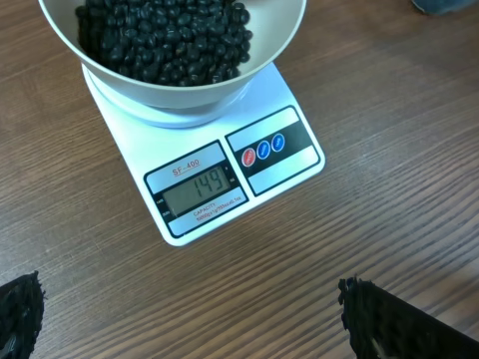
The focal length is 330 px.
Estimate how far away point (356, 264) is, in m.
0.275
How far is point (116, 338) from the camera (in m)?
0.242
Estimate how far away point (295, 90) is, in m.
0.304
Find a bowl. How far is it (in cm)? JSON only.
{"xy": [275, 15], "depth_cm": 23.3}
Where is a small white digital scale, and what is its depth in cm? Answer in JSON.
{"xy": [214, 168], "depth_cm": 25.8}
